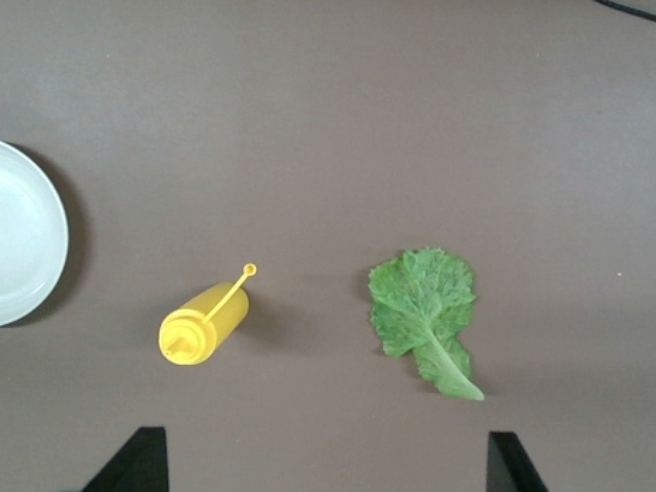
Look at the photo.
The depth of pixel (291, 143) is 23 inches.
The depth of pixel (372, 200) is 23 inches.
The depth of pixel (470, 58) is 22 inches.
